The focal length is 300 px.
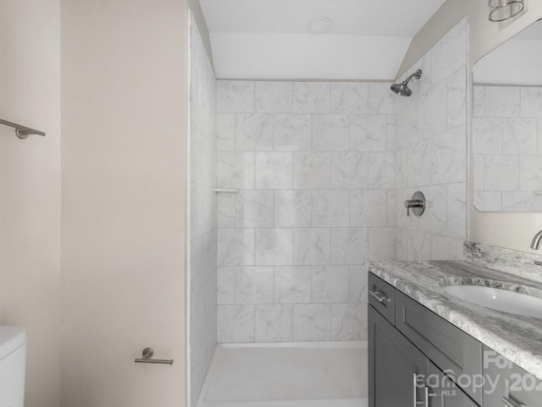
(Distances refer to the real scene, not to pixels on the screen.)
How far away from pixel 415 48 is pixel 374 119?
580 millimetres

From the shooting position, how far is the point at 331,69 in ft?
8.06

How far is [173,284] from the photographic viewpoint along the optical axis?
154 cm

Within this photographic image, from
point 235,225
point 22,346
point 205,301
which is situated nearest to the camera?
point 22,346

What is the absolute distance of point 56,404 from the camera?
60.0 inches

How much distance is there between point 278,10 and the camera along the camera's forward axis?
201 cm

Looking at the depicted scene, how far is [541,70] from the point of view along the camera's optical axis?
1192 mm

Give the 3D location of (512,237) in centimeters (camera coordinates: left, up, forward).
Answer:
(-107, -15, 133)

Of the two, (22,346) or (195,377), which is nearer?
(22,346)

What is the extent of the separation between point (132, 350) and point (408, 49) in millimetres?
2707

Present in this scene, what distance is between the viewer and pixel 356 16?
2063 mm

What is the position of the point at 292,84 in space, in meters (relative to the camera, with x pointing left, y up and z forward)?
(-0.18, 0.99, 2.53)

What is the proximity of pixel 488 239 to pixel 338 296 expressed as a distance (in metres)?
1.35

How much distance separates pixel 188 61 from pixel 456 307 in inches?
61.7

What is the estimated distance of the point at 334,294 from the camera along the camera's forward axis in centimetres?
257

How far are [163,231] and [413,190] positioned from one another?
5.70 feet

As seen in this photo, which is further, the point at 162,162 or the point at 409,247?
the point at 409,247

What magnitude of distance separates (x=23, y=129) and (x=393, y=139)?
95.5 inches

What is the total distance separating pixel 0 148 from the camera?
120 centimetres

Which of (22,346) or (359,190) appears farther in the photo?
(359,190)

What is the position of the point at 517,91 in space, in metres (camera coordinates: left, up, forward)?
(-1.07, 0.49, 1.30)

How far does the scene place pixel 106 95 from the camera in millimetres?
1532

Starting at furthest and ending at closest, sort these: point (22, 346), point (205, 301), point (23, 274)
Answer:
point (205, 301) > point (23, 274) > point (22, 346)
